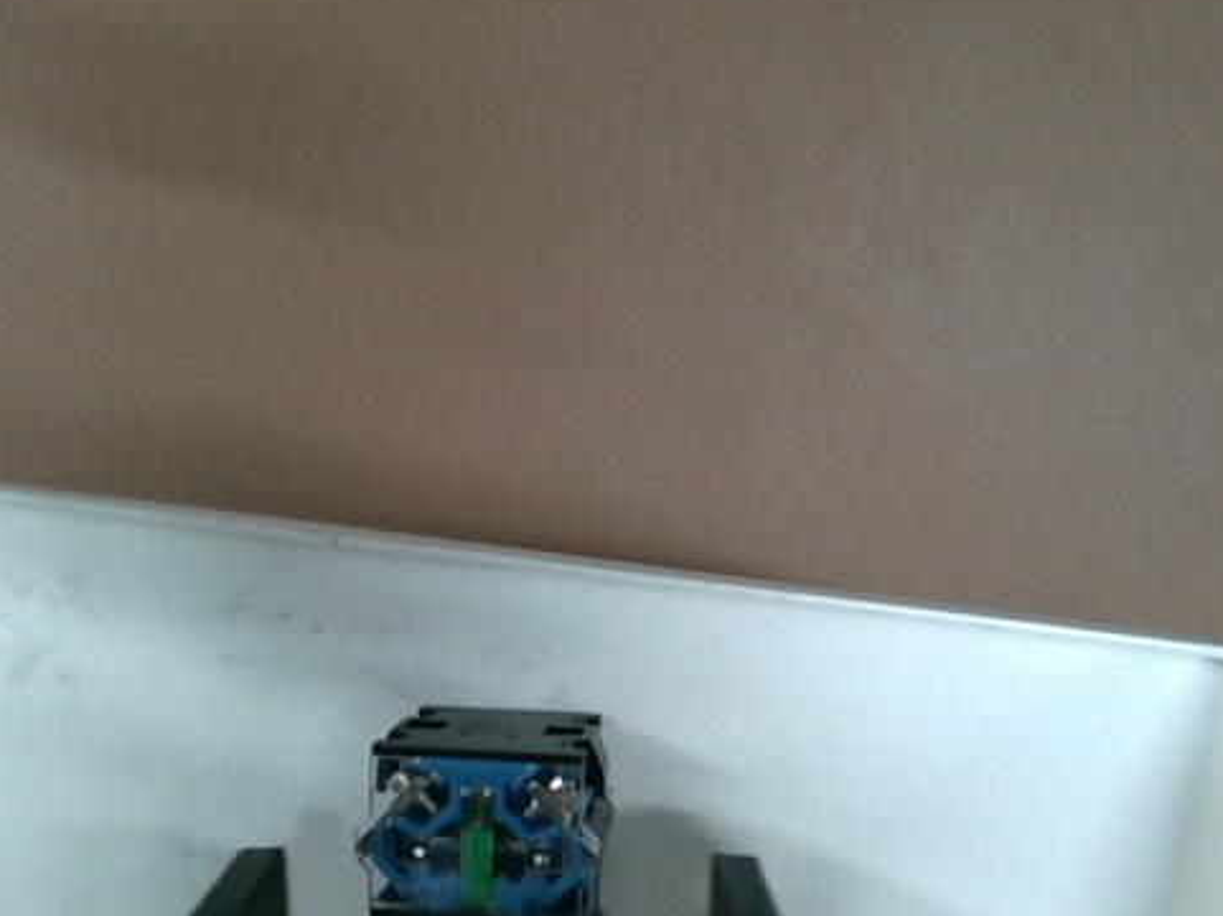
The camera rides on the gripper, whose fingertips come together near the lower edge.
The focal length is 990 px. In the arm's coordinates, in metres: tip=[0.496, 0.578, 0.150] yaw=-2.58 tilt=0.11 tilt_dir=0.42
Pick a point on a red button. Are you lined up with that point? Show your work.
Red button: pixel (486, 876)
Where the gripper would land: (503, 894)
Error right in the image ~ 0.000 m
Error up in the image ~ 0.012 m
Image right, in the arm's axes = (cos(yaw), sin(yaw)) = (cos(-2.58), sin(-2.58)) = (-0.846, -0.533)
Image up, in the arm's axes = (-sin(yaw), cos(yaw)) = (0.533, -0.846)
Move = error right * image right + error up * image up = 0.000 * (-0.846, -0.533) + 0.012 * (0.533, -0.846) = (0.006, -0.010) m
Goal = tip + move = (0.496, 0.578) + (0.006, -0.010) = (0.502, 0.568) m
Length of the move = sqrt(0.006**2 + (-0.010)**2) = 0.012 m
Lined up (within 0.02 m)? 0.012 < 0.02, so yes
